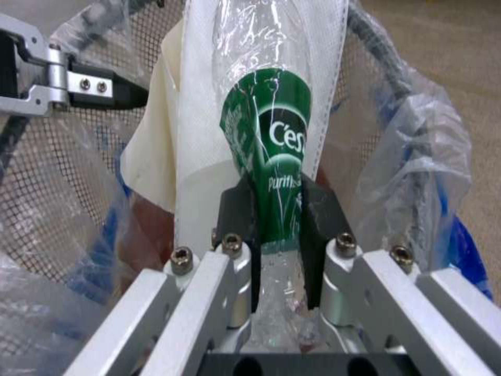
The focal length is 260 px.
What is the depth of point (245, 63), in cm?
11.6
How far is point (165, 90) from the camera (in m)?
0.201
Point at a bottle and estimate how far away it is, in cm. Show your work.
Location: (261, 53)
Opposite edges: (220, 122), (309, 118)
Size in the image = √((309 − 220)² + (122 − 118)²) = 89 px
Actual size ≈ 4.2 cm
Depth = focal length × actual size ÷ size in the image = 260 × 4.2 ÷ 89 = 12.3 cm
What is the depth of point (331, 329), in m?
0.089
